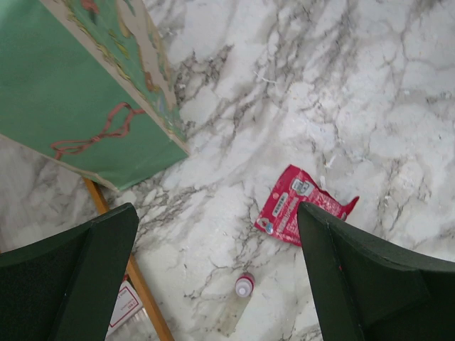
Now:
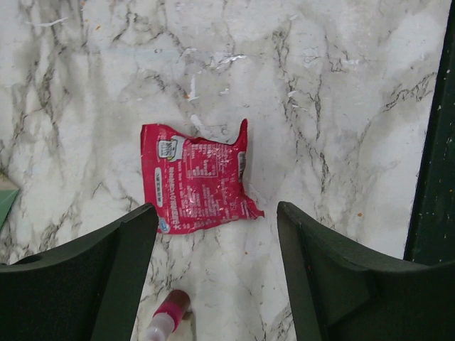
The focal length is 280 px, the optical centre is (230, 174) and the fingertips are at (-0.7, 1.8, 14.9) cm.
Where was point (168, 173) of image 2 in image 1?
[292, 200]
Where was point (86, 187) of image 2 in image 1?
[230, 178]
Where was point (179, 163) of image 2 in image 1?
[304, 198]
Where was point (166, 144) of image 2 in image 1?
[299, 183]
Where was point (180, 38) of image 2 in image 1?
[339, 131]
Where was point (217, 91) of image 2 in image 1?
[345, 171]
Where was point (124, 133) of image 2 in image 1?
[274, 162]
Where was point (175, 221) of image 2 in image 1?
[279, 229]
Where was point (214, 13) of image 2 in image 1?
[366, 130]
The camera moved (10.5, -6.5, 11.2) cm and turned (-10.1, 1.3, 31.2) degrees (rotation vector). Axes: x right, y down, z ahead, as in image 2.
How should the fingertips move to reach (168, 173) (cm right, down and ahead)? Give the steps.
Same point in image 1: (292, 200)
Lens distortion: small
With the camera's turn undone = (292, 200) rotated by (10.1, -1.3, -31.2) degrees = (278, 118)
Parallax in x = 278 − 168 = 110 px
Pixels from centre = 278 − 230 = 48 px
Depth = (focal length × move right − pixels from centre × move ahead) / parallax = (280 × 10.5 − 48 × 11.2) / 110 = (2940 − 537.6) / 110 = 2402.4 / 110 = 21.8 cm
Right of the camera = (x − centre x) × depth / focal length = (168 − 230) × 21.8 / 280 = -4.8 cm
Down from the camera = (y − centre y) × depth / focal length = (173 − 174) × 21.8 / 280 = -0.1 cm
Offset = (right, down, depth) − fingertips = (-4.8, -0.1, 21.8) − (-0.7, 1.8, 14.9) = (-4.1, -1.9, 6.9) cm
Between the fingers? no
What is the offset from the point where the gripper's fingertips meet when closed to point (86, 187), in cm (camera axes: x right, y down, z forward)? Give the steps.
Same point in image 1: (230, 178)
Lens distortion: small
With the camera's turn undone = (230, 178) rotated by (10.1, -1.3, -31.2) degrees = (213, 132)
Parallax in x = 213 − 86 = 127 px
Pixels from centre = 213 − 230 = -17 px
Depth = (focal length × move right − pixels from centre × move ahead) / parallax = (280 × 10.5 − (-17) × 11.2) / 127 = (2940 − (-190.4)) / 127 = 3130.4 / 127 = 24.6 cm
Right of the camera ≈ -12.8 cm
Down from the camera ≈ 1.2 cm
Offset = (right, down, depth) − fingertips = (-12.8, 1.2, 24.6) − (-0.7, 1.8, 14.9) = (-12.1, -0.6, 9.7) cm
Between the fingers? no
